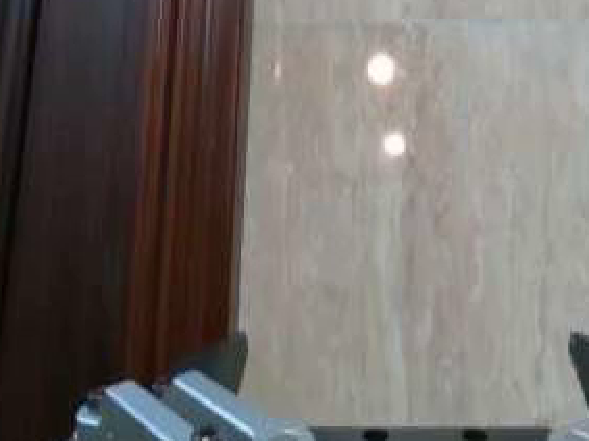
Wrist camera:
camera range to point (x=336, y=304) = 0.36m.
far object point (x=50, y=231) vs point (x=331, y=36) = Point (x=50, y=231).
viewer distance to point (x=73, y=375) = 0.49m.
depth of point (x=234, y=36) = 0.36m.
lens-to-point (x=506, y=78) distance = 0.36m.
